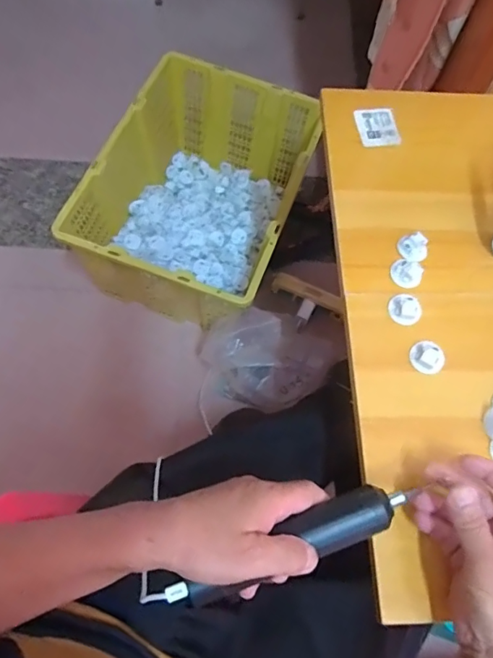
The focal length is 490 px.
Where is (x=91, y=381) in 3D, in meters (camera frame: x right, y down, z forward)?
(-0.356, 0.120, 1.130)

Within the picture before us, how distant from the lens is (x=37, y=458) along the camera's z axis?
1107 mm

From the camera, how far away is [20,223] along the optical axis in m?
1.113

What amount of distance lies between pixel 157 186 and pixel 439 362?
80.3 cm

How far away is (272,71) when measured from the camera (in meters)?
1.926

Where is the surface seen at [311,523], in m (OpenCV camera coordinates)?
(0.050, 0.147, 0.373)

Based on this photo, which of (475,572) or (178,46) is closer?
(475,572)

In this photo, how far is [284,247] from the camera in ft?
3.575

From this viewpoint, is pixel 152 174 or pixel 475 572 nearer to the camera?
pixel 475 572

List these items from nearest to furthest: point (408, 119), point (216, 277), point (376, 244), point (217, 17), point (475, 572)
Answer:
point (475, 572) → point (376, 244) → point (408, 119) → point (216, 277) → point (217, 17)

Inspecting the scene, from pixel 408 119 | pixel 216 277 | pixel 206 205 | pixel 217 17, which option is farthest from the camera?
pixel 217 17

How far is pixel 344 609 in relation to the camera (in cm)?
47.4

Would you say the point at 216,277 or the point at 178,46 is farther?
the point at 178,46

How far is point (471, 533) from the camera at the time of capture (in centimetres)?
35.7

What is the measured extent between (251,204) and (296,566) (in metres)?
0.905

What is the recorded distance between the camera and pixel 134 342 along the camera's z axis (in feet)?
3.689

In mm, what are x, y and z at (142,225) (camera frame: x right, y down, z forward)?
(-210, -208, 997)

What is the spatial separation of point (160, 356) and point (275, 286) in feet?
1.015

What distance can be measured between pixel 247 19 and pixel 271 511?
1.902 metres

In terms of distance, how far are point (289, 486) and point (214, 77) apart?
2.963 ft

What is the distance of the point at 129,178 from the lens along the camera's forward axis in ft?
3.235

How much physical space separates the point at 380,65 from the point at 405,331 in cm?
54.7

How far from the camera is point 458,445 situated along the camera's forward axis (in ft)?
1.498
